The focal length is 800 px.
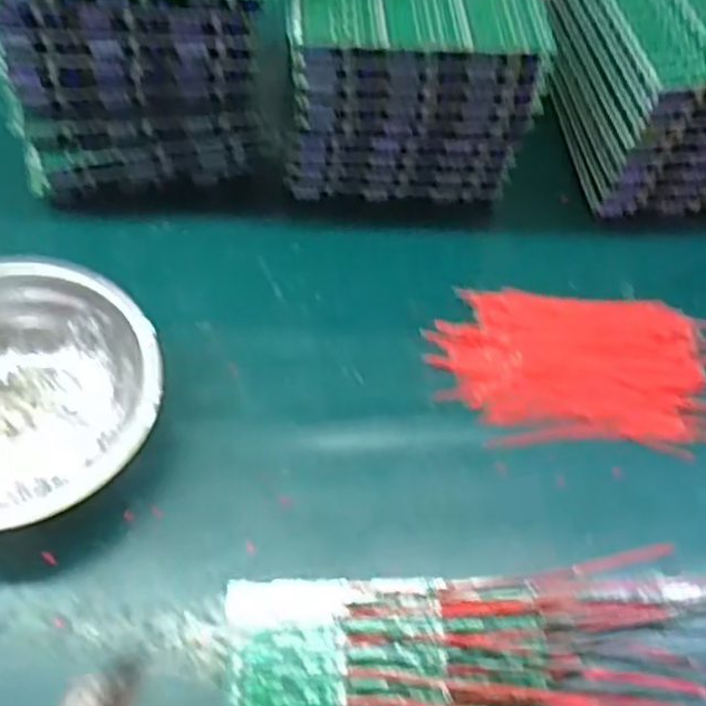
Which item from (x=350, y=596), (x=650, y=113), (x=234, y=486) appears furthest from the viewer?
(x=650, y=113)

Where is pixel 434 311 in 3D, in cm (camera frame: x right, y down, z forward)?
(4.3, -2.2, 42.5)

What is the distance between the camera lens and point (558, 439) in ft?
1.281

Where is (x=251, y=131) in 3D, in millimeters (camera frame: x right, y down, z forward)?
(-56, -122, 437)

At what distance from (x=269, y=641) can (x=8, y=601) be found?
109 millimetres

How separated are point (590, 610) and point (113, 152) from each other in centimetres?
32.2

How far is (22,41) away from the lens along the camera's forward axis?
36.7 cm

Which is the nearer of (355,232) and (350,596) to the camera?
(350,596)

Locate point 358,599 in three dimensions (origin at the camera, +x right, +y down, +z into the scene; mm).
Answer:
(2, 100, 327)

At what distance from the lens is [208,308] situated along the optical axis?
414 mm

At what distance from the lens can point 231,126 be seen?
433mm

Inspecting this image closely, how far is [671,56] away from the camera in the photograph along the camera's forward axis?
0.396 m

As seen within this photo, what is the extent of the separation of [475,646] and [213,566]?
0.113 metres

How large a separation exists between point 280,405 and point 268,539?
67 millimetres

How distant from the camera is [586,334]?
0.420 metres

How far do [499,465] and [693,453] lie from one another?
0.097m

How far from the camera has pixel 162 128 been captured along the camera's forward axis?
0.423 metres

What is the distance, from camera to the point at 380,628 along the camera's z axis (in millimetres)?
322

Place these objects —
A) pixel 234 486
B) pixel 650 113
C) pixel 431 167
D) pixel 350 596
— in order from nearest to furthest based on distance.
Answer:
1. pixel 350 596
2. pixel 234 486
3. pixel 650 113
4. pixel 431 167

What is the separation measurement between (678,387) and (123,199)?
317mm

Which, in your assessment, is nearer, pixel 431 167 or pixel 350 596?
pixel 350 596

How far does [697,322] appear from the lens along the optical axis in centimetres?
42.2

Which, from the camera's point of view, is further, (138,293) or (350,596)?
(138,293)
